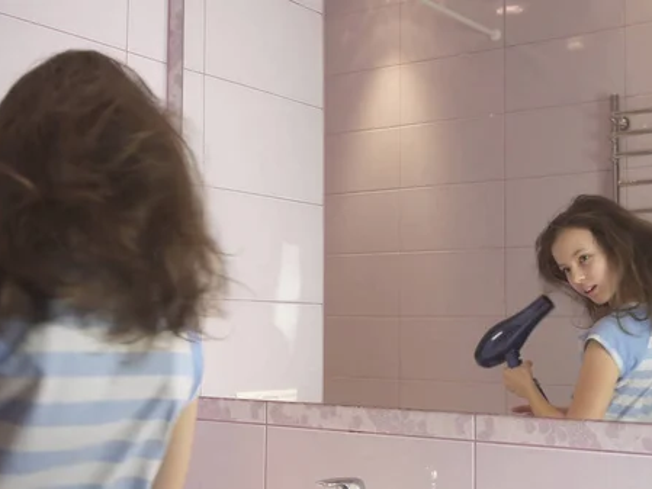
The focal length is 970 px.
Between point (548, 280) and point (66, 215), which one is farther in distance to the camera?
point (548, 280)

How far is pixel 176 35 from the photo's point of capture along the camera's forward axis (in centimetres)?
189

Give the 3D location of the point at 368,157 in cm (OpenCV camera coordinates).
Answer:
(7, -14, 160)

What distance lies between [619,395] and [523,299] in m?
0.19

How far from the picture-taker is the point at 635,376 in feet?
4.36

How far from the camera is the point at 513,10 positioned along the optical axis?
148 centimetres

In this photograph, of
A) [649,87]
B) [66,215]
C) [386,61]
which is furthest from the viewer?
[386,61]

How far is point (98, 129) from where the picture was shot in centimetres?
87

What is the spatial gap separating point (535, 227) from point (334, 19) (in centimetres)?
54

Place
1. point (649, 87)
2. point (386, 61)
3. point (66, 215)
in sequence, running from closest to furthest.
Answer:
point (66, 215), point (649, 87), point (386, 61)

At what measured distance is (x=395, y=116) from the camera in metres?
1.57

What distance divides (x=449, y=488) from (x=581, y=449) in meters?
0.21

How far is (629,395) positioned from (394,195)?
1.57ft

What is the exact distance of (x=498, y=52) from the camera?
1485 mm

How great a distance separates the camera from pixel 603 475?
51.6 inches

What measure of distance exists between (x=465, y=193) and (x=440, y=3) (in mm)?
314

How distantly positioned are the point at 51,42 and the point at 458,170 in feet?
2.49

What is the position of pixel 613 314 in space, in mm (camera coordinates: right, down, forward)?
(400, 97, 1350)

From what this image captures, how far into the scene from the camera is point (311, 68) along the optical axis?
68.0 inches

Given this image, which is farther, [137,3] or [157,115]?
[137,3]

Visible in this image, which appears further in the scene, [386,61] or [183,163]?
[386,61]

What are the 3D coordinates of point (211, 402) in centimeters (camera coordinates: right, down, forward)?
(-21, 29, 176)

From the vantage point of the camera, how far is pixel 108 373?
35.1 inches
